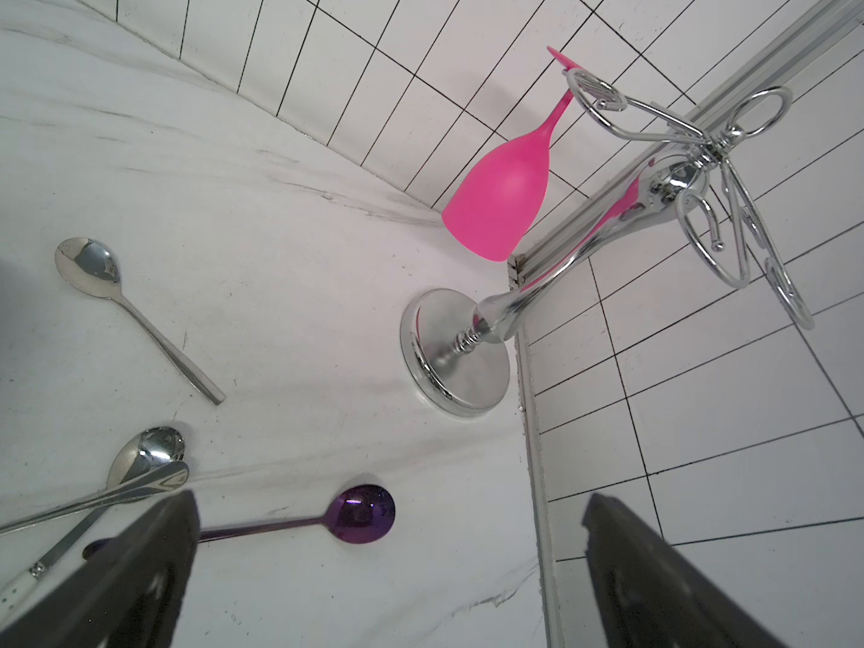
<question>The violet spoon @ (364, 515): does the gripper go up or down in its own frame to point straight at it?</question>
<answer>down</answer>
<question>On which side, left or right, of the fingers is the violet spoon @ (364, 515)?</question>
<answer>left</answer>
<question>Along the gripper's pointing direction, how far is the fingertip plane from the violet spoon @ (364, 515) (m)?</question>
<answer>0.148</answer>
